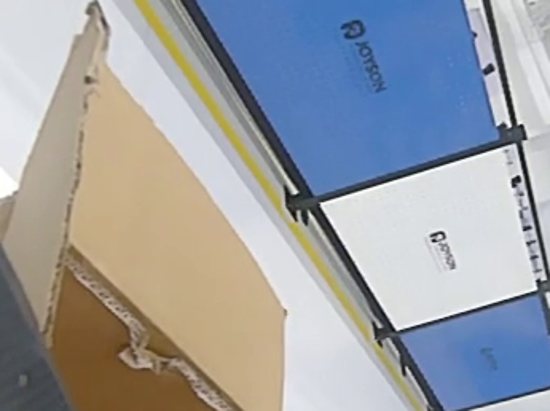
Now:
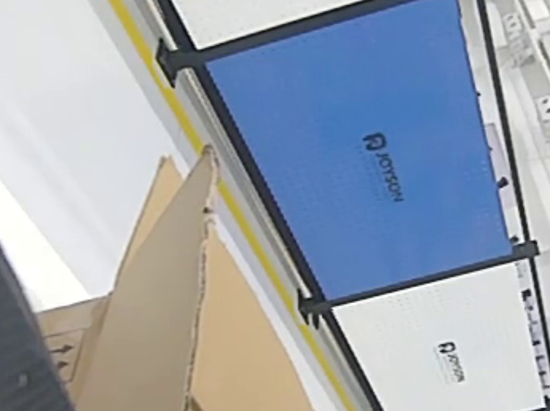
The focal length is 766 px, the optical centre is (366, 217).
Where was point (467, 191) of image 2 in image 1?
[452, 79]
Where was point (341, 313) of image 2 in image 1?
[330, 207]
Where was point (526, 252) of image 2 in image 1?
[514, 138]
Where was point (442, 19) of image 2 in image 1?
out of view
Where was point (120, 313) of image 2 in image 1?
[22, 215]
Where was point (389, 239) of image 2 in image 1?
[373, 131]
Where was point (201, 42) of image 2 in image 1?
out of view
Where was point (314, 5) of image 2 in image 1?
out of view
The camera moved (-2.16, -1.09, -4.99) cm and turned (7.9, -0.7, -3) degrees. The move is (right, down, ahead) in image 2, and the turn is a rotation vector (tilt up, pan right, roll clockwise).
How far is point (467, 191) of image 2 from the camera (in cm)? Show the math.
In image 1: (452, 79)
Lens distortion: small
Corrected for the turn = (452, 79) rotated by (-7.9, 0.7, 3) degrees = (464, 191)
Parallax in x = 464 − 467 = -3 px, too small to triangulate
Estimated depth ≈ 323.1 cm
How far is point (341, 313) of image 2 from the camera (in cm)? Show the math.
In image 1: (330, 207)
Lens distortion: small
Corrected for the turn = (330, 207) rotated by (-7.9, 0.7, 3) degrees = (337, 311)
Parallax in x = 337 − 341 = -4 px, too small to triangulate
Estimated depth ≈ 368.7 cm
